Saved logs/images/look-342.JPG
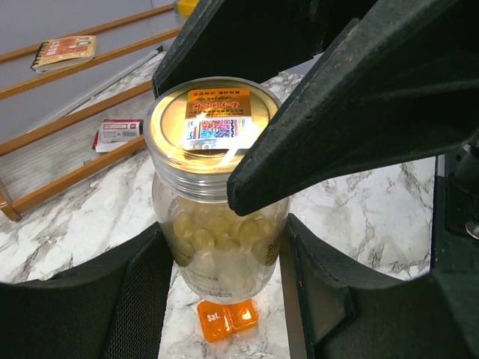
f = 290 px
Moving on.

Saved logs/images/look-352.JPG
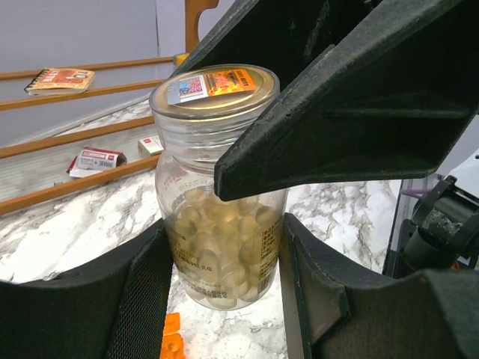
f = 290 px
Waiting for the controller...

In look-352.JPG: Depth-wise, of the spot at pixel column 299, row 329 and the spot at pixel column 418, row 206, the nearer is the spot at pixel column 299, row 329.
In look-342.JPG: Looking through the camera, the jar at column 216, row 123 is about 0.08 meters away.
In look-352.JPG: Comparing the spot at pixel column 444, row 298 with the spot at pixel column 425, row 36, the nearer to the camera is the spot at pixel column 444, row 298.
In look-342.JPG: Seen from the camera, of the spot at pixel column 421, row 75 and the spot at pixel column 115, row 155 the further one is the spot at pixel column 115, row 155.
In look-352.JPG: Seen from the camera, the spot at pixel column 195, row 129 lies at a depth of 0.08 meters.
